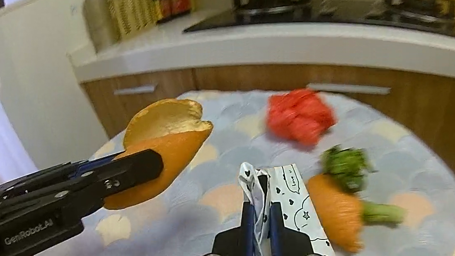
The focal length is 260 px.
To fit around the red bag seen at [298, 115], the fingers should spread 8.9 cm.
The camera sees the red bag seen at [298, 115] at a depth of 31.4 cm.
